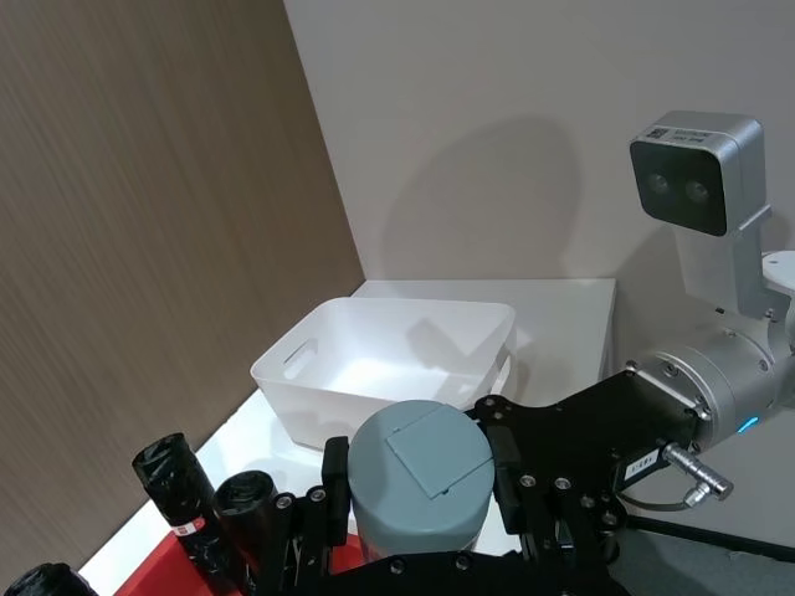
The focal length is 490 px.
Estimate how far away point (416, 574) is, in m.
0.133
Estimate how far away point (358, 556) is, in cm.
40.8
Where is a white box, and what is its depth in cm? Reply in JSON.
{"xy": [360, 354], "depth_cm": 75.4}
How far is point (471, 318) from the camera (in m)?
0.649
